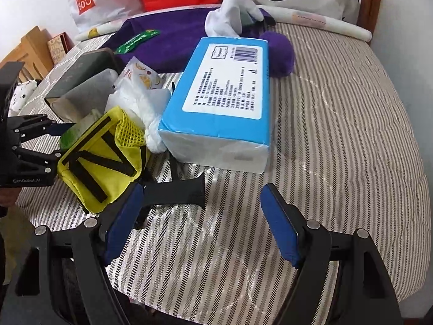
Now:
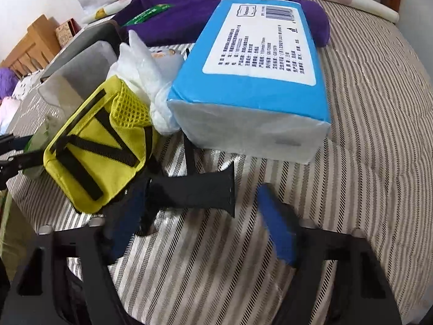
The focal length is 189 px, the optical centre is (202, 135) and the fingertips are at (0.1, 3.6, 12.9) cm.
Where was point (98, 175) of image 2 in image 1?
[103, 182]
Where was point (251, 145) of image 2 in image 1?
[218, 160]
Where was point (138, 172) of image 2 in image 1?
[136, 179]
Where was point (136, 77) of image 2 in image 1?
[135, 107]
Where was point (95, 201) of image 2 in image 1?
[100, 203]
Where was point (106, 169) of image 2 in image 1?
[110, 178]
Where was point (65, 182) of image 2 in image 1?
[77, 187]
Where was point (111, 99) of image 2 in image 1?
[115, 125]
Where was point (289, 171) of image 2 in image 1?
[248, 179]
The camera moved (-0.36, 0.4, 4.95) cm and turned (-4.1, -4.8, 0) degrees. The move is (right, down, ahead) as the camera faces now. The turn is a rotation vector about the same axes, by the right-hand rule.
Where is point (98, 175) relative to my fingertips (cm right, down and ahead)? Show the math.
In image 1: (103, 182)
Lens distortion: too large to triangulate
Depth ≈ 13.3 cm
Right of the camera ≈ -8.3 cm
Down from the camera ≈ 3.2 cm
Offset = (right, down, depth) - fingertips = (-8.3, 3.2, 13.3) - (0.1, 3.6, 12.9) = (-8.4, -0.4, 0.4) cm
Would the fingertips close on that exact spot? no
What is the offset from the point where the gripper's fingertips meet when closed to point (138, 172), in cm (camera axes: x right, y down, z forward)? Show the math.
In image 1: (136, 179)
Lens distortion: too large to triangulate
Depth ≈ 13.7 cm
Right of the camera ≈ -4.8 cm
Down from the camera ≈ 2.8 cm
Offset = (right, down, depth) - fingertips = (-4.8, 2.8, 13.7) - (0.1, 3.6, 12.9) = (-4.9, -0.8, 0.8) cm
Would the fingertips close on that exact spot? maybe
